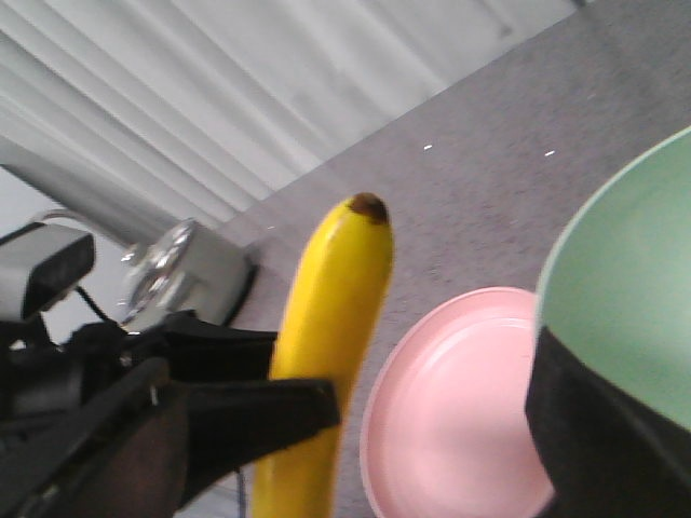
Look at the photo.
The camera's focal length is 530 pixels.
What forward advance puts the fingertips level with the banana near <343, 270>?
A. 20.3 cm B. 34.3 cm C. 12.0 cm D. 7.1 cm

D.

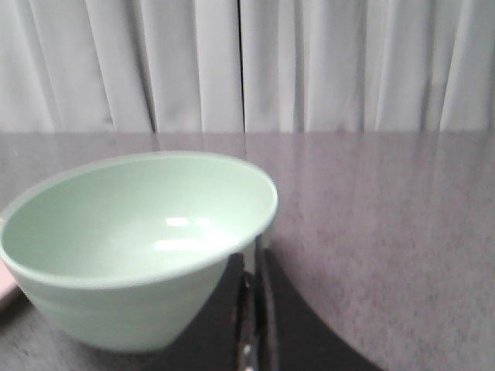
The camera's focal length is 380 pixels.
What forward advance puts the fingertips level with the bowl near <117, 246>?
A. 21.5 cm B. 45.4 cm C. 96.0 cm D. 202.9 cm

A.

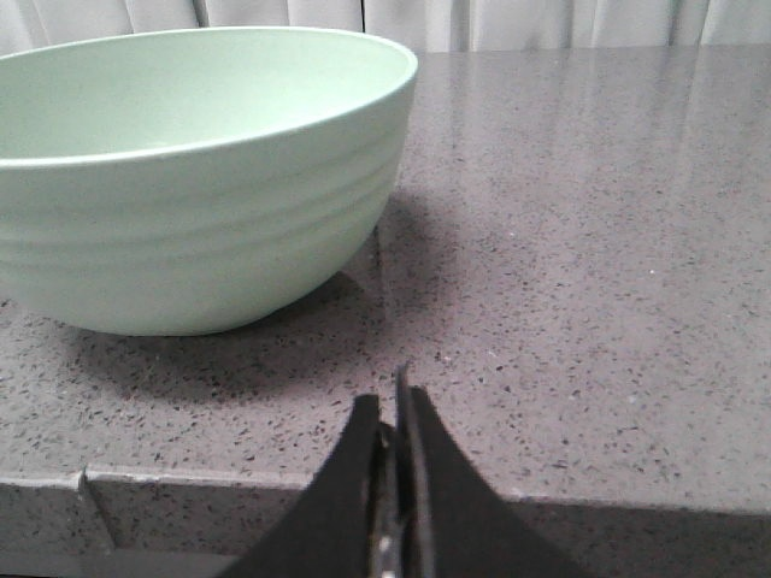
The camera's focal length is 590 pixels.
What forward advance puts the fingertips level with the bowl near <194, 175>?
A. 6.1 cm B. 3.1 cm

A.

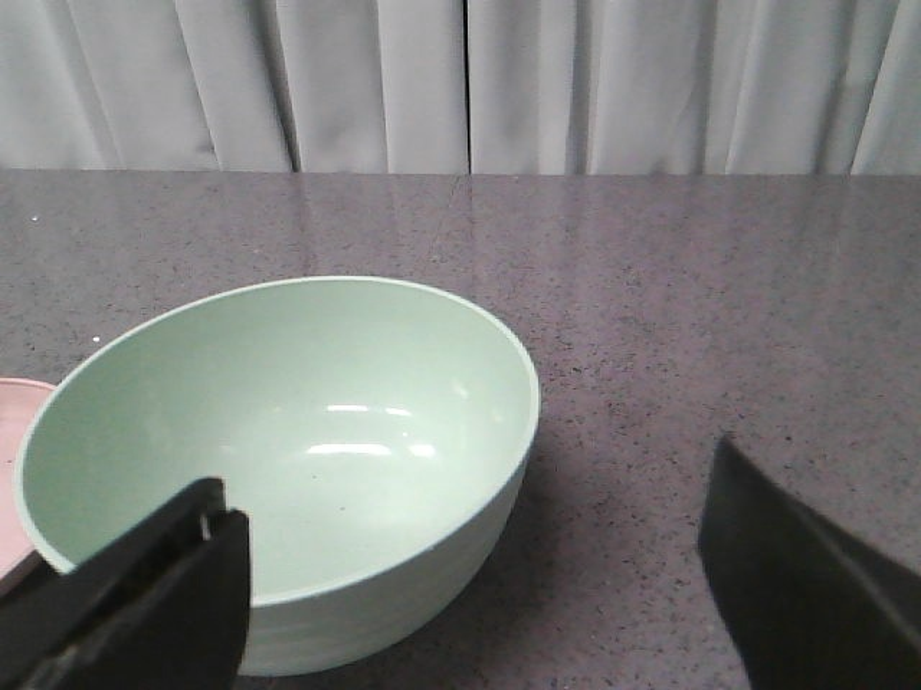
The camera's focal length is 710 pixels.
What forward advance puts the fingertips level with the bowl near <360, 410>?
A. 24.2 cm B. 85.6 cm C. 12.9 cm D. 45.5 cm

A.

